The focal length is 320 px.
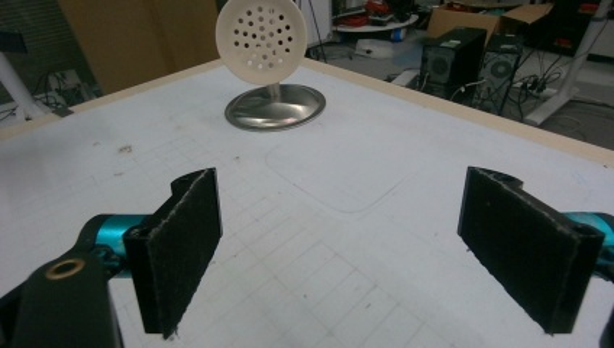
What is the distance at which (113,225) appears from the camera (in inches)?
2.99

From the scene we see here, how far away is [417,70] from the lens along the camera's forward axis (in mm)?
2225

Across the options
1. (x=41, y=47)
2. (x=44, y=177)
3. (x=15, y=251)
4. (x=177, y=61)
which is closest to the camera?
(x=15, y=251)

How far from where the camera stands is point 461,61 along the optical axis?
154.0cm

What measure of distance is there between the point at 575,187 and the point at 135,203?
42.2cm

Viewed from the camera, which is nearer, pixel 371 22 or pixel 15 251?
pixel 15 251

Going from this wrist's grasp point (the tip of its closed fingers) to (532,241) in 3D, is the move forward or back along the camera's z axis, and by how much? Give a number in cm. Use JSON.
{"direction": "back", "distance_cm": 4.2}

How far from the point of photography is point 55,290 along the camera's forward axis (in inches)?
2.05

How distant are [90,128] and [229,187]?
0.929 feet

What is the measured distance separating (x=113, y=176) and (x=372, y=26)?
277.1 cm

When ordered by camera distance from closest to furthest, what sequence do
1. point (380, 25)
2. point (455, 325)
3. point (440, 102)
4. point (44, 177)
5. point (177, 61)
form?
point (455, 325) → point (44, 177) → point (440, 102) → point (177, 61) → point (380, 25)

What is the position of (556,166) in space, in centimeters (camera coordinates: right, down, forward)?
(25.1, -0.7, 31.3)

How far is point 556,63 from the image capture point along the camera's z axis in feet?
6.747

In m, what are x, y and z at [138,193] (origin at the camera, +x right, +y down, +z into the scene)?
(-0.177, 0.021, 0.329)

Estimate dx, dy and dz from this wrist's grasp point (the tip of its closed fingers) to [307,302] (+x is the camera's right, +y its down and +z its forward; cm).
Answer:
(-0.8, 8.4, 10.8)

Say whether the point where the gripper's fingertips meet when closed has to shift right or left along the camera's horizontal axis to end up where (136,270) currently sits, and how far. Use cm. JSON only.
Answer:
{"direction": "left", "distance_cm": 4.4}

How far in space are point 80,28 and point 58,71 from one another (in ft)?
2.684

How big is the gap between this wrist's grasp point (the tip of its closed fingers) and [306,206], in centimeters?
18.4

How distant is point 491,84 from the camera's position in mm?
1528

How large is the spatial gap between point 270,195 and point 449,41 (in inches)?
62.88

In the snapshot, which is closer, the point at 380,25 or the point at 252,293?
the point at 252,293

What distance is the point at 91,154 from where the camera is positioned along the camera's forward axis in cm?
39.9

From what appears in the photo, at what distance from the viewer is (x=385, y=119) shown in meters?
0.411

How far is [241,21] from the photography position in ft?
1.144

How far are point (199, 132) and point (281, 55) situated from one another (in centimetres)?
14.9

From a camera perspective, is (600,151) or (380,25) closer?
(600,151)

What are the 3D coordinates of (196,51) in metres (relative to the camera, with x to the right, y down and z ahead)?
(-0.662, -0.728, 1.874)
